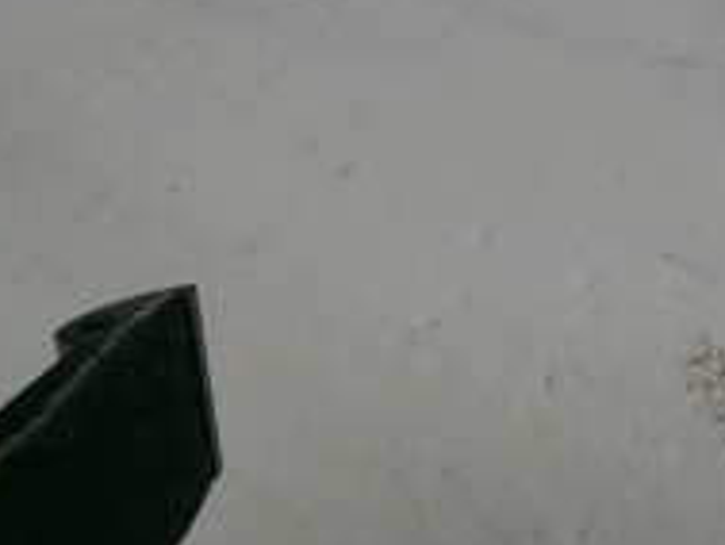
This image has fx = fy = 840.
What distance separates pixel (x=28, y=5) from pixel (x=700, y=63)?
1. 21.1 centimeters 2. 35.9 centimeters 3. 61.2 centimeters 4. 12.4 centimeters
1

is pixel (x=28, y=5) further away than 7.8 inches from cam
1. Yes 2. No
1

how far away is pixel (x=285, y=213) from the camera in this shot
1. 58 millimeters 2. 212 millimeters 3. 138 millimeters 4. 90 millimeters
2

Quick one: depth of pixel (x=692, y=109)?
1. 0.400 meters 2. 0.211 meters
2

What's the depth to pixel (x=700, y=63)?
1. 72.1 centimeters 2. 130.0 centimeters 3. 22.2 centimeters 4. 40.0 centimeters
3

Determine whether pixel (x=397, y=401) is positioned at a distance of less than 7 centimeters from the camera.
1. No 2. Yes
1

